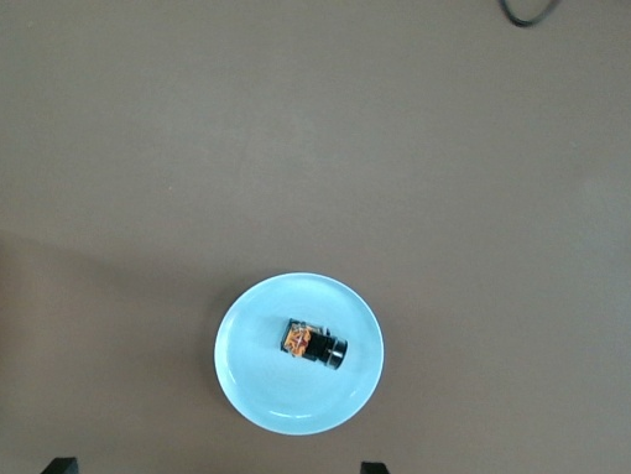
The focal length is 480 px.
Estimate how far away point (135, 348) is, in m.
0.54
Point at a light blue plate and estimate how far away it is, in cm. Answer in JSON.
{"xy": [290, 395], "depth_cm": 54.0}
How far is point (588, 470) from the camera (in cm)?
56.2
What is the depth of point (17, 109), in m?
0.49
